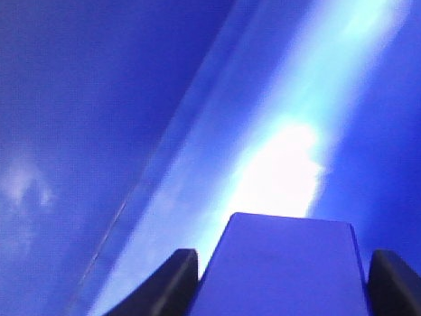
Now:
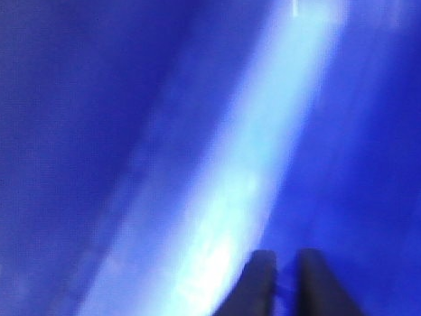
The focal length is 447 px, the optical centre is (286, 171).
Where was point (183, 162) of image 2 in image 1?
[238, 104]
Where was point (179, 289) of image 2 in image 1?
hidden
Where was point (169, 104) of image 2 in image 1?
[228, 39]
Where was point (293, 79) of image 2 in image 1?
[362, 22]
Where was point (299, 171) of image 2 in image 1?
[358, 127]
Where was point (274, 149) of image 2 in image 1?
[334, 100]
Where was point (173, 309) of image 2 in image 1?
hidden
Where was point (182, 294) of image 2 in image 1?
hidden
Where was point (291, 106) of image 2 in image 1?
[357, 54]
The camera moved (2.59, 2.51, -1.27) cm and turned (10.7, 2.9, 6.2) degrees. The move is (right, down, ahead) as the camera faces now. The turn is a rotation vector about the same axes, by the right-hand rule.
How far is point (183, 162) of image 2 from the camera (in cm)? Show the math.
In image 1: (238, 104)
Lens distortion: small
Without the rotation = (238, 104) rotated by (-10.7, -2.9, -6.2) degrees = (213, 194)
Shift in y = 194 - 162 = 32 px
Pixels from centre = 194 - 171 = 23 px
Depth = (focal length * move down - pixels from centre * move ahead) / shift = (447 * 2.51 - 23 * (-1.27)) / 32 = (1121.97 - (-29.21)) / 32 = 1151.18 / 32 = 36.0 cm
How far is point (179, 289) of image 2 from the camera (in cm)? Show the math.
In image 1: hidden, so can't triangulate
Depth ~ 32.3 cm
